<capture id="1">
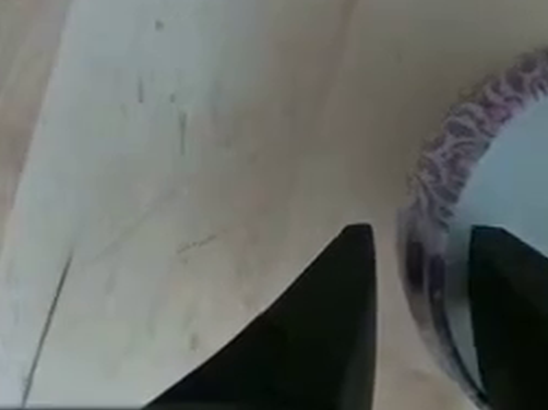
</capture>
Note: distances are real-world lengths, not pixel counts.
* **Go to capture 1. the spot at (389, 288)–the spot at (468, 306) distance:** 27 millimeters
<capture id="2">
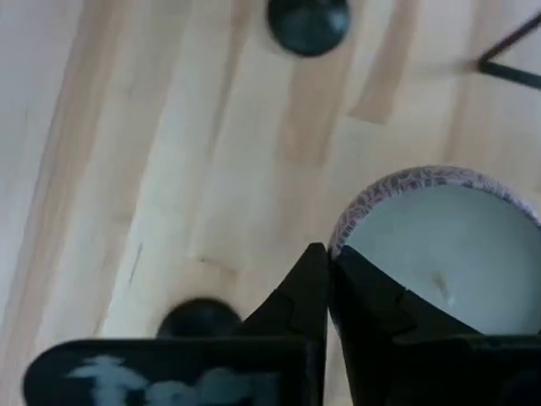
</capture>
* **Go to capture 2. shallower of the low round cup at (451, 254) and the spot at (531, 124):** the low round cup at (451, 254)
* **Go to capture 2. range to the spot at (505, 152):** 297 millimeters
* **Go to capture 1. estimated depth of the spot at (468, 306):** 106 millimeters
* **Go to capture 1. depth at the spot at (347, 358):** 68 millimeters
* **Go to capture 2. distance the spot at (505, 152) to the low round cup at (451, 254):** 244 millimeters
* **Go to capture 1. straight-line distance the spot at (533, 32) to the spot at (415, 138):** 28 millimeters
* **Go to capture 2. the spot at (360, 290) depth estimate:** 75 millimeters
